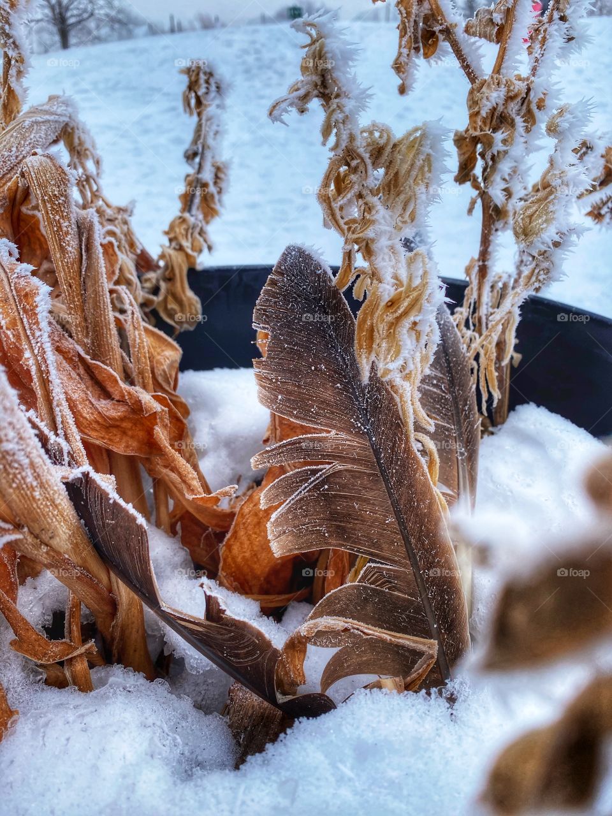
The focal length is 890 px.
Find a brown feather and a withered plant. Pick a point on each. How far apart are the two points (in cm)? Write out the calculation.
Brown feather: at (354, 481), depth ≈ 40.8 cm
Withered plant: at (192, 201), depth ≈ 63.5 cm
Offset in the image plane ≈ 20.9 cm
Depth offset = 63.5 − 40.8 = 22.7 cm
Total distance = √(offset in the image plane² + depth offset²) = √(20.9² + 22.7²) = 30.9 cm
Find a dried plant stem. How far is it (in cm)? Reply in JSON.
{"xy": [75, 637], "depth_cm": 40.4}
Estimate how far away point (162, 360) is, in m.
0.522
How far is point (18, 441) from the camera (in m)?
0.340
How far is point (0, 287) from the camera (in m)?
0.400
